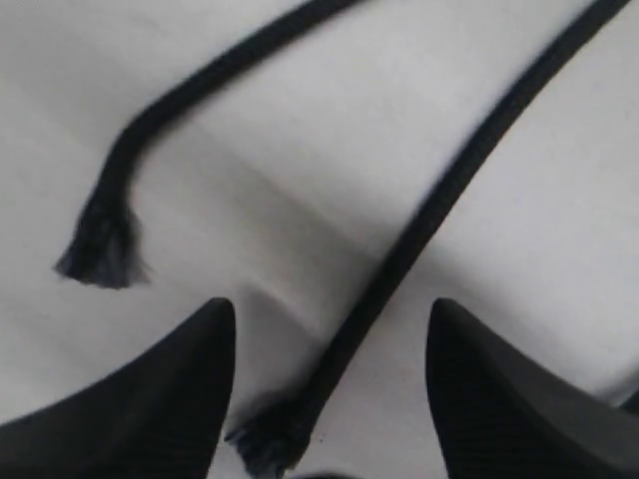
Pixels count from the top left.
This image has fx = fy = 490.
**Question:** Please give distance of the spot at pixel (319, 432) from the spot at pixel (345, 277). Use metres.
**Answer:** The spot at pixel (345, 277) lies at a distance from the spot at pixel (319, 432) of about 0.049 m.

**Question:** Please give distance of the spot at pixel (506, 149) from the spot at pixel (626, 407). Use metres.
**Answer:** The spot at pixel (626, 407) lies at a distance from the spot at pixel (506, 149) of about 0.083 m.

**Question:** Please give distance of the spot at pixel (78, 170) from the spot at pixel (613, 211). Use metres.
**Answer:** The spot at pixel (613, 211) lies at a distance from the spot at pixel (78, 170) of about 0.154 m.

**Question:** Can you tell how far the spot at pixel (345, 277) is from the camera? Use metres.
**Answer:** The camera is separated from the spot at pixel (345, 277) by 0.145 m.

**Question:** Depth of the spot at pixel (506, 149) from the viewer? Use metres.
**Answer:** From the lens, the spot at pixel (506, 149) is about 0.139 m away.

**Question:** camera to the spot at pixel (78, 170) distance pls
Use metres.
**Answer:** The depth of the spot at pixel (78, 170) is 0.145 m.

